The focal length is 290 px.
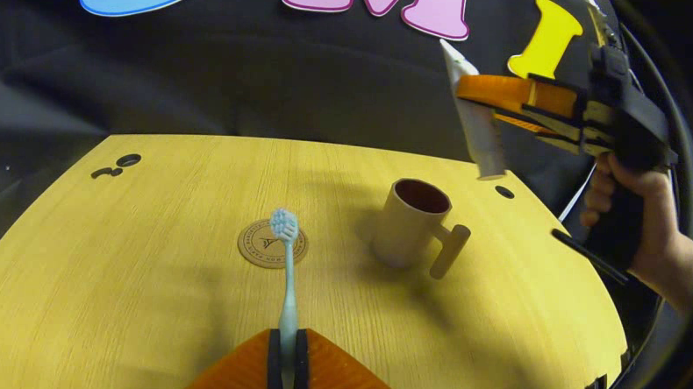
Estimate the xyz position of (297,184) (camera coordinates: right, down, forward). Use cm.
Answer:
(-8.3, -2.0, 47.6)

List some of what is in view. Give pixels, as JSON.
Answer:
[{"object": "toothbrush", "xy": [287, 266]}]

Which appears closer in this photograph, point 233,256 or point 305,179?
point 233,256

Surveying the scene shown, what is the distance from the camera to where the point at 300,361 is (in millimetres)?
100

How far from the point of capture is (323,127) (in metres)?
0.591

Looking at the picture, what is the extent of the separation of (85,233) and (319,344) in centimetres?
37.8

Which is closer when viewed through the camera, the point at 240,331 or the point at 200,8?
the point at 240,331

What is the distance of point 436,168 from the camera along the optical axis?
2.079ft

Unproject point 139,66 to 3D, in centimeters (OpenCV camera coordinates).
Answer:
(-38.9, -30.6, 39.0)

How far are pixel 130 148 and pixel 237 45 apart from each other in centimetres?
34.4

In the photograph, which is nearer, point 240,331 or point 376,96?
point 240,331

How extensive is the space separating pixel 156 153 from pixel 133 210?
204mm

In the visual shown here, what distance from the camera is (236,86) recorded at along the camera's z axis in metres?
0.486

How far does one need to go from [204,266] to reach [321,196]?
0.755 ft

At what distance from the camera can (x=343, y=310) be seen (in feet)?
0.920

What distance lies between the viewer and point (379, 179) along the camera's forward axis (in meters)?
0.547

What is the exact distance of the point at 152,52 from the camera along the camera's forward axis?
377 millimetres

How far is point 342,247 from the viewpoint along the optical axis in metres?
0.368
